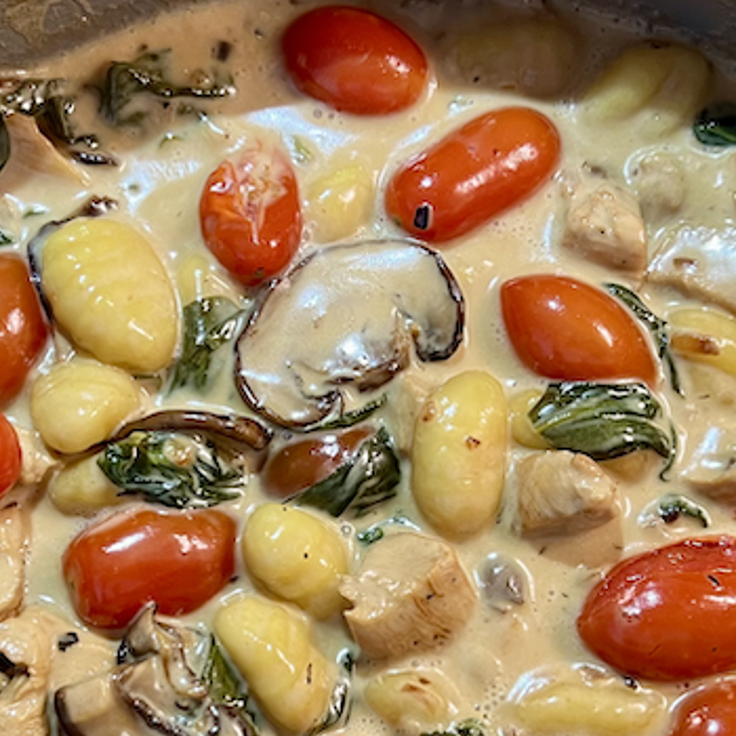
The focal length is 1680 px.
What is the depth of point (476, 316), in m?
0.259
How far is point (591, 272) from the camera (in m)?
0.259
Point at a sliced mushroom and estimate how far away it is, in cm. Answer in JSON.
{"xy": [345, 329], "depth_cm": 25.4}
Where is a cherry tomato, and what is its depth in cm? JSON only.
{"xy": [699, 610], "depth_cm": 23.8}
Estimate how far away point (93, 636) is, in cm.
25.0
